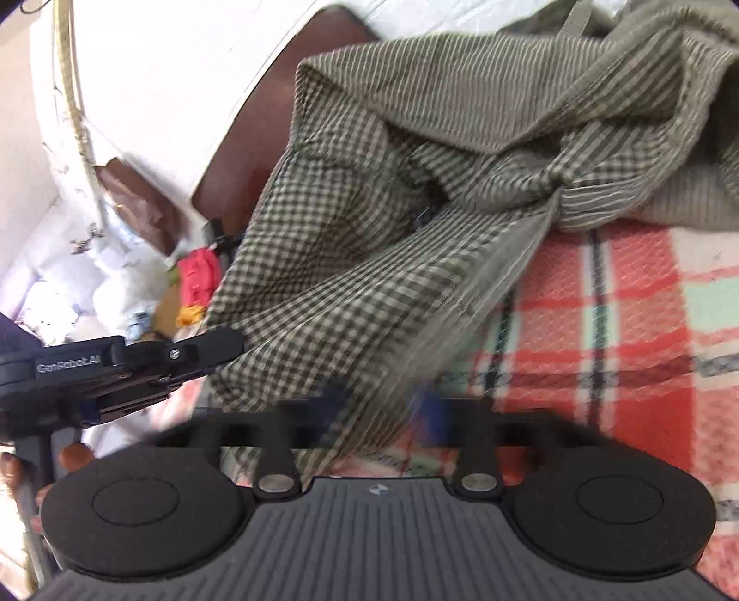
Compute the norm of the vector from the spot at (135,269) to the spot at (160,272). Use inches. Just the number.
4.7
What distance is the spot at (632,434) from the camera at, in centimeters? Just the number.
8.8
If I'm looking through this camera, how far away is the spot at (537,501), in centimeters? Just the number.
5.1
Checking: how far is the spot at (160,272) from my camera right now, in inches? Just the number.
50.7
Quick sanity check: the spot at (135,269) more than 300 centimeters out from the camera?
No
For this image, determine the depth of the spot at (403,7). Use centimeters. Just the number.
32.8
